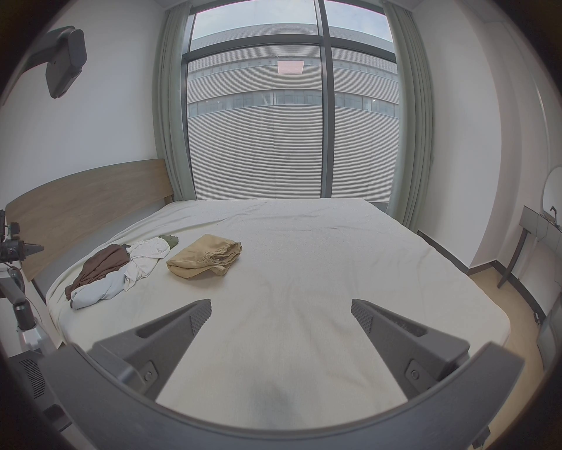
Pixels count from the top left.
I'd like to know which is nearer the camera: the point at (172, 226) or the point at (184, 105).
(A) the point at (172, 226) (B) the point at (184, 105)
(A)
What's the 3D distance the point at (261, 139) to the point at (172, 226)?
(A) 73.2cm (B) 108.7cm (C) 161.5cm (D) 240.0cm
(B)
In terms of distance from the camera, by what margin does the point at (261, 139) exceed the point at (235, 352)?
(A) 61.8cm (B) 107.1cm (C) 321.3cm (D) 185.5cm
(B)
